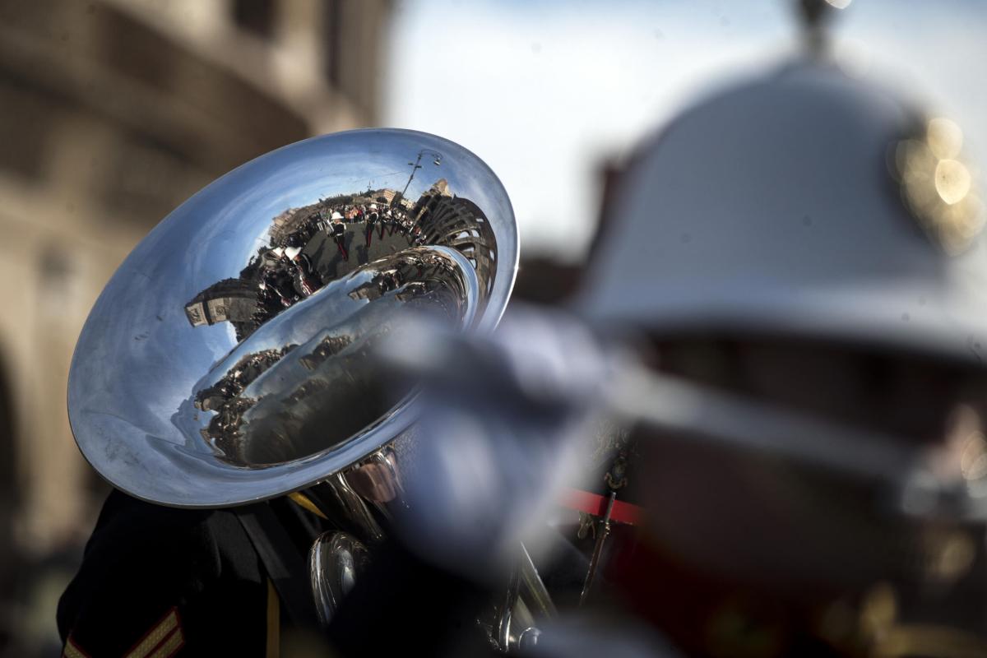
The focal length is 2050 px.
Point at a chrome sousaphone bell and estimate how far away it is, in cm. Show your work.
Position in the image: (285, 316)
Edges: (92, 461), (483, 166)
Apparent size = √((483 − 92)² + (461 − 166)²) = 490 px
Physical size ≈ 64.0 cm
Distance = focal length × physical size / apparent size = 2050 × 64.0 / 490 = 267.8 cm
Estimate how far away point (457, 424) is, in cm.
192.1
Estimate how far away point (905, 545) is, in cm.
194.6
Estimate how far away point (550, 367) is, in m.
1.870
